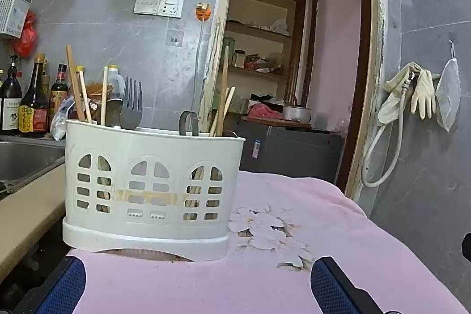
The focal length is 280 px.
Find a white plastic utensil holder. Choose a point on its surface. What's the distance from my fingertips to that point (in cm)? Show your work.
Where the fingertips would meet: pixel (194, 252), depth ≈ 13.1 cm
White plastic utensil holder: pixel (149, 192), depth ≈ 25.4 cm
Forward = object depth − fingertip depth = 25.4 − 13.1 = 12.3 cm
Right of the fingertips ≈ -4.3 cm
Down from the fingertips ≈ -2.4 cm
Straight-line distance = √(forward² + right² + down²) = √(12.3² + (-4.3)² + (-2.4)²) = 13.2 cm
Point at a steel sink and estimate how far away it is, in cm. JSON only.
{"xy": [2, 161], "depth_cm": 66.8}
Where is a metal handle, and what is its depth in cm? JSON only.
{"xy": [188, 123], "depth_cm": 30.9}
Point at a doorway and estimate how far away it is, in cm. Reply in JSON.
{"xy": [297, 58], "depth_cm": 203.9}
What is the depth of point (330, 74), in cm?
162.3
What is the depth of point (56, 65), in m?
0.873
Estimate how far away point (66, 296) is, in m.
0.088
